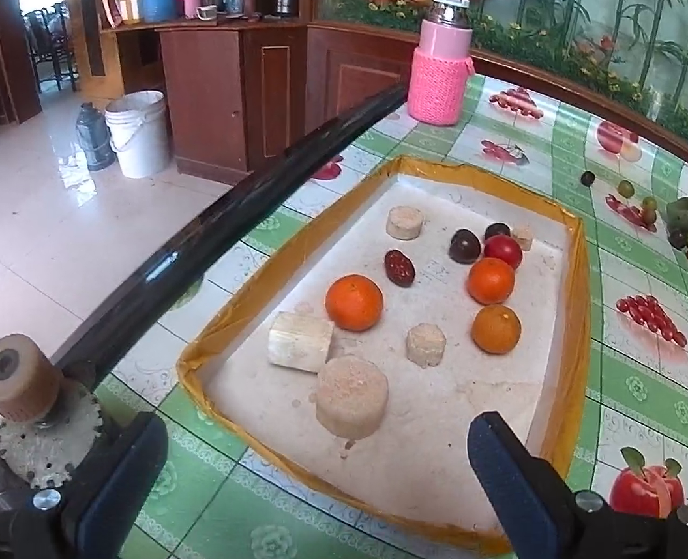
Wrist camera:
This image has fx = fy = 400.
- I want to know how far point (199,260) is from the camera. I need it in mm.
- Roughly 275mm.
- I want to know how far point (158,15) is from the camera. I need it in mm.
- Roughly 1268mm.
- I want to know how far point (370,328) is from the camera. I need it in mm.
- Roughly 255mm.
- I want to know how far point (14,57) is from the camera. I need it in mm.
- Roughly 2094mm.
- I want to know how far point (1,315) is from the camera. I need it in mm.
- Roughly 1073mm.
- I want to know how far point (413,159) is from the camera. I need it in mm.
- Roughly 364mm.
